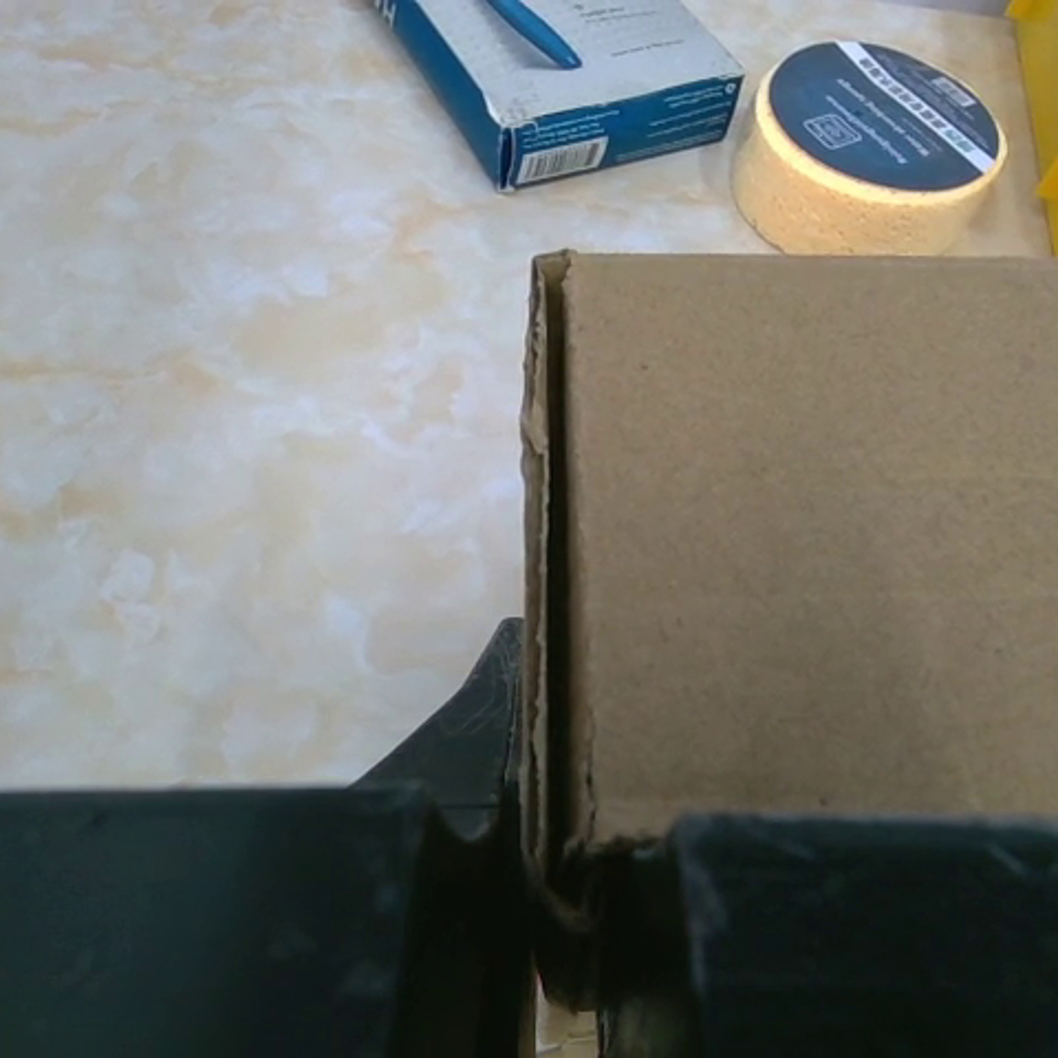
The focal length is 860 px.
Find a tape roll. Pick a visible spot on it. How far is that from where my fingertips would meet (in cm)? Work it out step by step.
Where the fingertips would meet: at (558, 641), depth ≈ 14.9 cm
Tape roll: at (873, 153), depth ≈ 33.2 cm
Forward = object depth − fingertip depth = 33.2 − 14.9 = 18.3 cm
Right of the fingertips ≈ 12.3 cm
Down from the fingertips ≈ -16.6 cm
Total distance = √(forward² + right² + down²) = √(18.3² + 12.3² + (-16.6)²) = 27.6 cm
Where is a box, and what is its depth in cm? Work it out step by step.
Position in the image: (653, 89)
Edges: (437, 94), (737, 94)
Span in the image = 737 − 437 = 300 px
Real span ≈ 12.8 cm
Depth = focal length × real span ÷ span in the image = 860 × 12.8 ÷ 300 = 36.7 cm
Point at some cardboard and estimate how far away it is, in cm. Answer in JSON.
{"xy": [887, 530], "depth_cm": 7.5}
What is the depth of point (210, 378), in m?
0.294
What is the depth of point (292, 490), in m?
0.275
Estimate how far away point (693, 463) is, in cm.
7.8
